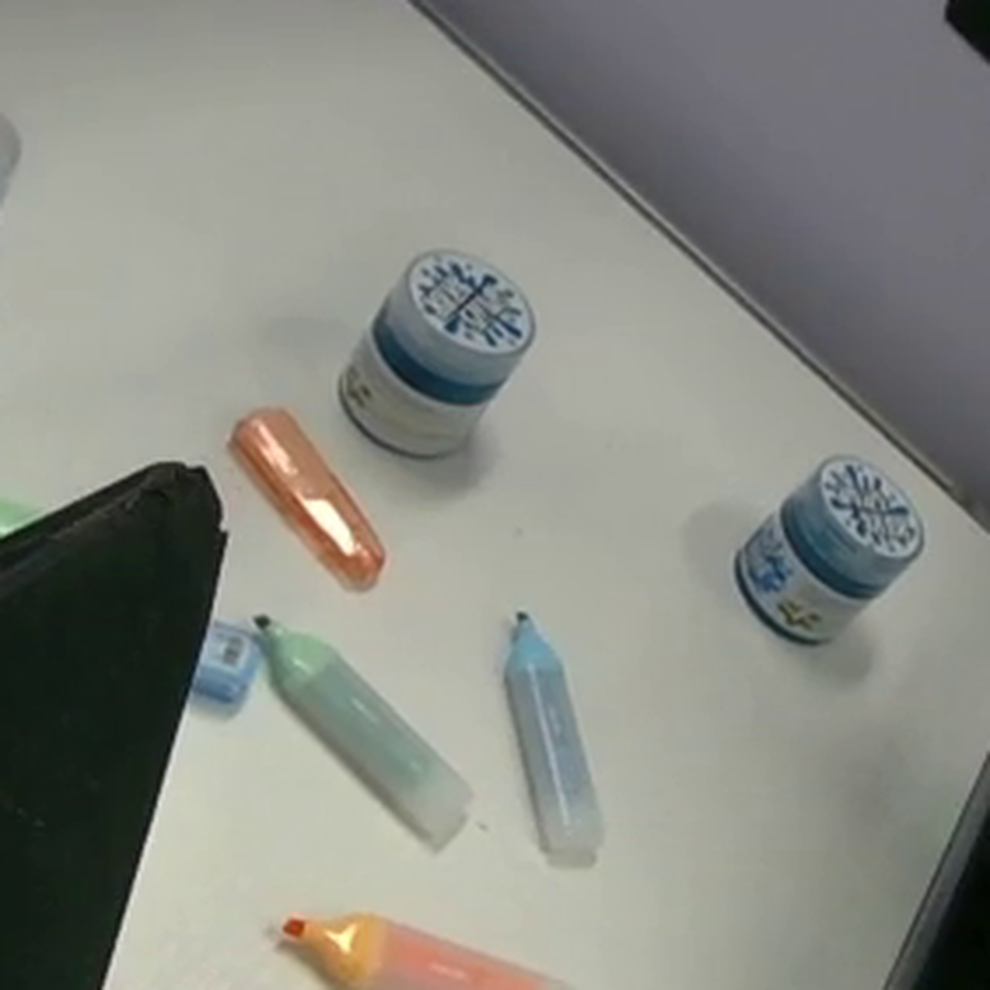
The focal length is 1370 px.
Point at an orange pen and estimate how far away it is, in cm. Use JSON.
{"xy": [285, 460], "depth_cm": 55.4}
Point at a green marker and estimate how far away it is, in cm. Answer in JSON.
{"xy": [316, 683], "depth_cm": 49.4}
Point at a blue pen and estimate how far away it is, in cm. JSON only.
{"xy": [540, 704], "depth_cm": 54.4}
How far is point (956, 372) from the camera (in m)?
0.879
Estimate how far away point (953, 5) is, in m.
0.436
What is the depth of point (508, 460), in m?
0.647
